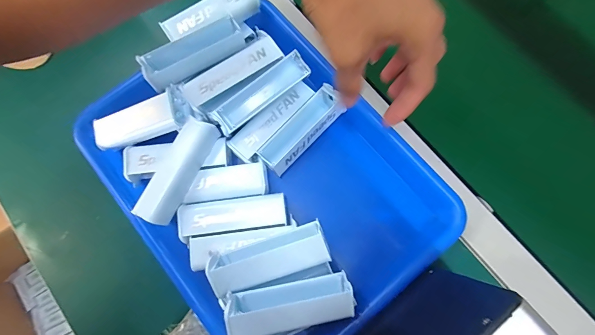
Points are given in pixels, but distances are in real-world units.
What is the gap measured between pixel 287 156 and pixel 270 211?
0.055 meters

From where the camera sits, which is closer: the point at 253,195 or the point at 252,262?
the point at 252,262

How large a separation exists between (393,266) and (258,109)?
20.1cm

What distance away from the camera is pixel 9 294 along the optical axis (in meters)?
0.782

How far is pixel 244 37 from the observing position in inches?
12.82

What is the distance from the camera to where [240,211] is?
29.1 centimetres

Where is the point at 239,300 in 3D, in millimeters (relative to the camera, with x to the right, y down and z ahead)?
(-48, 109, 252)

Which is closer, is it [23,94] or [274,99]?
[274,99]

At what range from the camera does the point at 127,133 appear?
301mm

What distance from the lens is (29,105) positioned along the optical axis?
378mm

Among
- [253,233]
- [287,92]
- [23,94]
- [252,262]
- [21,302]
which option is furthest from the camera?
[21,302]

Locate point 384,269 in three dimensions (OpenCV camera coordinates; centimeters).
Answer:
(8.2, 9.6, 28.8)

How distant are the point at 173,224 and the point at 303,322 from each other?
146 millimetres

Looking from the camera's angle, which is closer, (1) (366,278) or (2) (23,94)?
(1) (366,278)

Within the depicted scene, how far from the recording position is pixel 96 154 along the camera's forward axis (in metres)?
0.313

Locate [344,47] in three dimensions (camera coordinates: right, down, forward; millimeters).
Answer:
(29, -74, 189)

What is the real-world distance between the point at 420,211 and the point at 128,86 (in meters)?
0.324

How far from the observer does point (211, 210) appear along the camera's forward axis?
0.957 ft

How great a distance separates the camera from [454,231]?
28.1 cm

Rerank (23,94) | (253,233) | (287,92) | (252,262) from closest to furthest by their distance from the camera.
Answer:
1. (252,262)
2. (253,233)
3. (287,92)
4. (23,94)

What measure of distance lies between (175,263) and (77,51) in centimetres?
28.5

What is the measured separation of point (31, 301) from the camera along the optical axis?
31.88 inches
